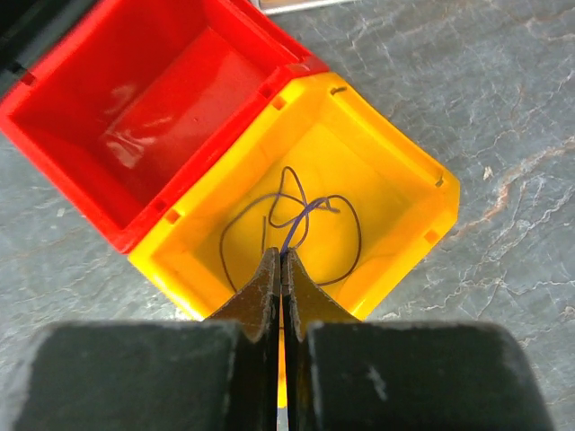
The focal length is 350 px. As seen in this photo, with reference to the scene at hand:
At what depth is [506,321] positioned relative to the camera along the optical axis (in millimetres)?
259

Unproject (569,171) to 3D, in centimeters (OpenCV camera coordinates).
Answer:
(21.8, -3.4, 26.7)

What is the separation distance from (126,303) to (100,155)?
118 mm

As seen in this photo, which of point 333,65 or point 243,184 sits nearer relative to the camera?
point 243,184

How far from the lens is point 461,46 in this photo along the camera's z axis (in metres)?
0.279

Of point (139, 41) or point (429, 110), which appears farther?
point (429, 110)

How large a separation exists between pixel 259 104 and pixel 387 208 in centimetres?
12.7

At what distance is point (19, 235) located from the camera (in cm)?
27.9

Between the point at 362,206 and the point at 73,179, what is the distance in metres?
0.194

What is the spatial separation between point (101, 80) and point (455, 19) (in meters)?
0.276

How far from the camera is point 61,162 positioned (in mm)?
211

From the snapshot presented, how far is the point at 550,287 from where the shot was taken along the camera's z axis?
26.0 cm

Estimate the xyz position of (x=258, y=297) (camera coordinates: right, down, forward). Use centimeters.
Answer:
(-0.7, 2.2, 9.4)

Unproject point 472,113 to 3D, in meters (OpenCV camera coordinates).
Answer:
(0.146, -0.081, 0.273)

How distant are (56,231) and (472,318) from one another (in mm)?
329

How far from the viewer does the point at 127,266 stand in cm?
27.3

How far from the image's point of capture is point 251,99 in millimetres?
200

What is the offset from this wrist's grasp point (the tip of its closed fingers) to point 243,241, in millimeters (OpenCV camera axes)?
(-30, 1, 119)

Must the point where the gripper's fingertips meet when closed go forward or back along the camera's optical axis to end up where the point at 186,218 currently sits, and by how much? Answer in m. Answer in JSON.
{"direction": "forward", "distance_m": 0.051}

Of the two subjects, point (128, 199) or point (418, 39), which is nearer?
point (128, 199)

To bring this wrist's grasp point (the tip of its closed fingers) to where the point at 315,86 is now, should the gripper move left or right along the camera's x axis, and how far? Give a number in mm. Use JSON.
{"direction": "right", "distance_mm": 21}

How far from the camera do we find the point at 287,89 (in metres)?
0.201

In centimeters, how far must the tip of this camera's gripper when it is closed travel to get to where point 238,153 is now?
7.8

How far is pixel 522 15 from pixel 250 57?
8.71 inches

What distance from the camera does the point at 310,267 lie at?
0.265 metres

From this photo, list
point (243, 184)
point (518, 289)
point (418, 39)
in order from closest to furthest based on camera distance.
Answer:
1. point (243, 184)
2. point (518, 289)
3. point (418, 39)

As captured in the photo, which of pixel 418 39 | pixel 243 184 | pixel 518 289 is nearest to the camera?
pixel 243 184
